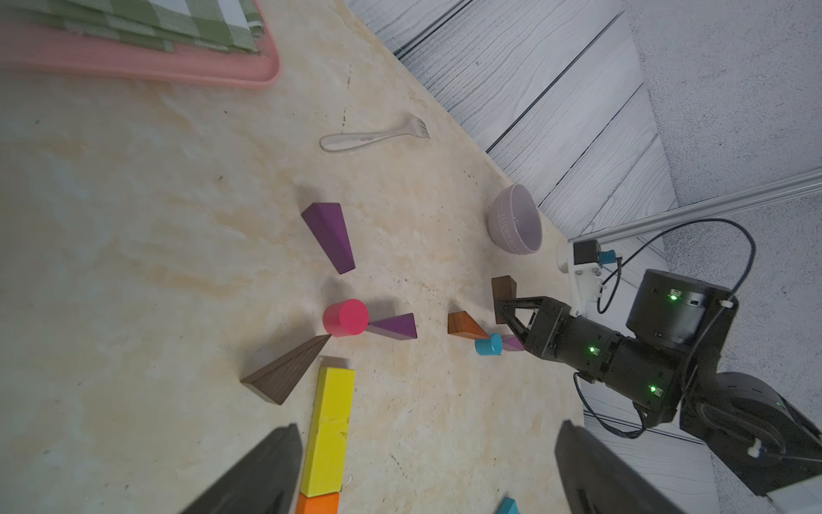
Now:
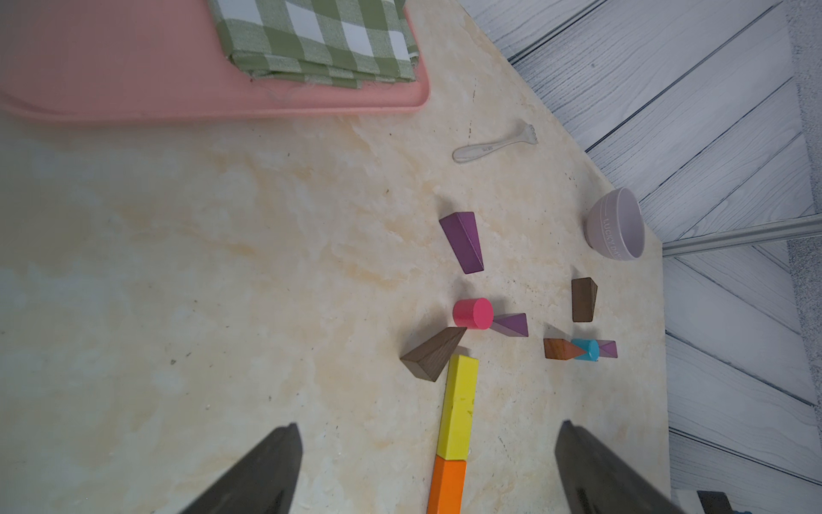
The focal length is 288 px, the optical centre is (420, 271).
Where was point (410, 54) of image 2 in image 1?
[249, 22]
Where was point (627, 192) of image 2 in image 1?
[521, 189]
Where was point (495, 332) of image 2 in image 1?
[381, 337]
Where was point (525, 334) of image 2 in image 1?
[414, 336]
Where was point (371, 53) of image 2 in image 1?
[187, 11]
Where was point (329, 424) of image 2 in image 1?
[110, 487]
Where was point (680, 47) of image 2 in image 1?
[550, 49]
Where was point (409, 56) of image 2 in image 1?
[248, 24]
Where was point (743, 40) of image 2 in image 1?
[600, 46]
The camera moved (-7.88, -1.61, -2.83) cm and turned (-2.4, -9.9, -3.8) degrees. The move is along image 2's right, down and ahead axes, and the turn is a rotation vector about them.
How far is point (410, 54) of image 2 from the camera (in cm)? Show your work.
Same point in image 1: (249, 22)
Lens distortion: small, but non-square pixels can throw off triangulation
Depth ≈ 29.2 cm
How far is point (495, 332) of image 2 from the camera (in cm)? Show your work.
Same point in image 1: (381, 337)
Lens distortion: small
With the camera's turn undone = (381, 337) rotated by (2.4, 9.9, 3.8) degrees = (427, 323)
Parallax in x = 427 - 495 = -68 px
Pixels from centre = 427 - 420 = 7 px
Depth = (focal length × move right - pixels from centre × move ahead) / parallax = (288 × (-7.88) - 7 × (-2.83)) / (-68) = (-2269.44 - (-19.81)) / (-68) = -2249.63 / (-68) = 33.1 cm
